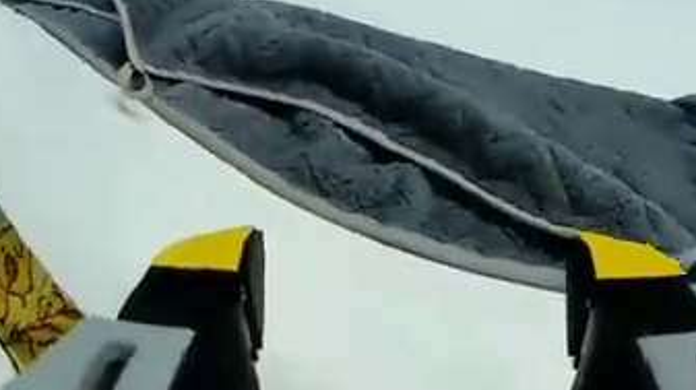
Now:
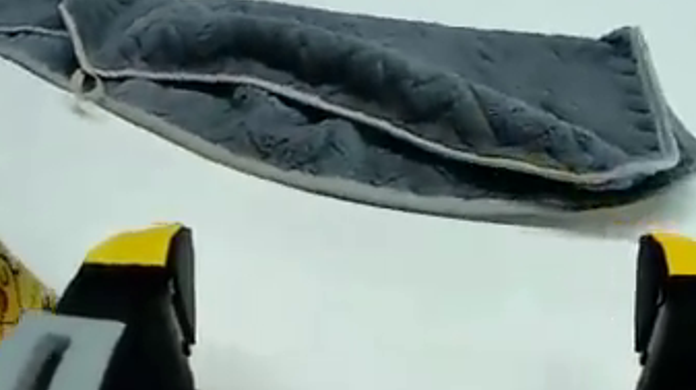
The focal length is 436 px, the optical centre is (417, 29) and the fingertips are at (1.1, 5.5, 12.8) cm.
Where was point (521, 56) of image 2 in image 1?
[592, 111]
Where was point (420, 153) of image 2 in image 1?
[491, 212]
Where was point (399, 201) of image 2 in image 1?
[466, 261]
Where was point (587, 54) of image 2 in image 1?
[658, 117]
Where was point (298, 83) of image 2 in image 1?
[366, 117]
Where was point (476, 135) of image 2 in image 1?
[550, 200]
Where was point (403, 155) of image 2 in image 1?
[472, 212]
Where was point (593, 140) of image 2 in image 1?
[662, 218]
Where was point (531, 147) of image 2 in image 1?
[604, 220]
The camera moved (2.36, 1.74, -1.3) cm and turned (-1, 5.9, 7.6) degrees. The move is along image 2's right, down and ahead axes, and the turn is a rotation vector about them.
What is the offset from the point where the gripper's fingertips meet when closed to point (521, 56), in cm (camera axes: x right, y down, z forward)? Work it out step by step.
Same point in image 1: (592, 111)
Lens distortion: too large to triangulate
Depth: about 29.7 cm
Right of the camera = (x - centre x) * depth / focal length = (521 - 417) * 29.7 / 436 = 7.1 cm
Down from the camera = (y - centre y) * depth / focal length = (56 - 29) * 29.7 / 436 = 1.8 cm
From the fingertips = (right, down, depth) - fingertips = (7.1, 1.8, 29.7) - (1.1, 5.5, 12.8) = (6.0, -3.7, 16.9) cm
If I closed now, would that point be between the fingertips? no
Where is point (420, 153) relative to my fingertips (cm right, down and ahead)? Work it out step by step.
Same point in image 1: (491, 212)
Lens distortion: too large to triangulate
Depth: about 20.8 cm
Right of the camera: about 0.1 cm
Down from the camera: about 6.1 cm
From the fingertips = (right, down, depth) - fingertips = (0.1, 6.1, 20.8) - (1.1, 5.5, 12.8) = (-1.0, 0.6, 8.0) cm
If I closed now, would that point be between the fingertips? no
